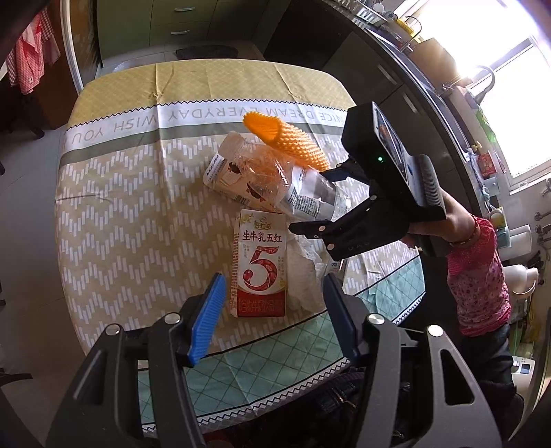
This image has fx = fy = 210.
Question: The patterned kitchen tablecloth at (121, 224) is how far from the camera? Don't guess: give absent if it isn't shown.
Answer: Close to 19.7 centimeters.

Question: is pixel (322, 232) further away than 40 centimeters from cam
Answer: No.

